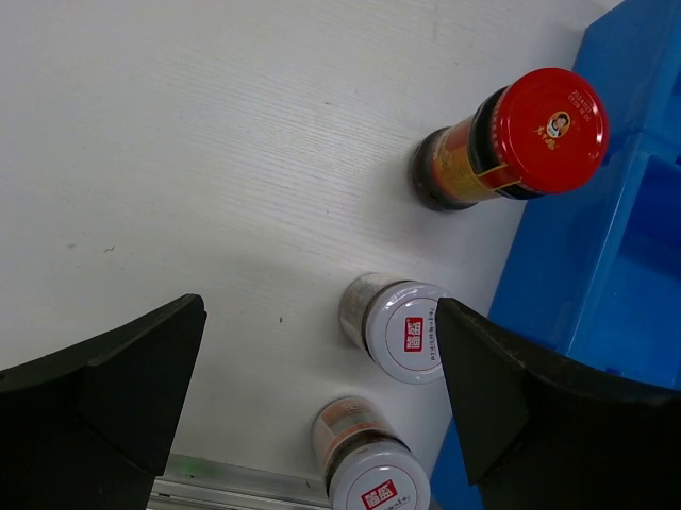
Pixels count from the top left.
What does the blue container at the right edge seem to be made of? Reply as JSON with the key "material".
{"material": "plastic"}
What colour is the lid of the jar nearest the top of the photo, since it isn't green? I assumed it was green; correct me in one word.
Red
Looking at the dark red-capped bottle at x=532, y=139, how wide is it? Answer in a sentence.
A grasp on the dark red-capped bottle at x=532, y=139 requires a jaw opening of about 6.0 cm.
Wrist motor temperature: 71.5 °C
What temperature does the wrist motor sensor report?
The wrist motor sensor reports 71.5 °C.
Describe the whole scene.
Three lidded jars stand on a pale surface, one with a red lid and two with whitish lids bearing red square labels. A blue container runs along the right side. Two dark gripper fingers reach in from the lower left and lower right.
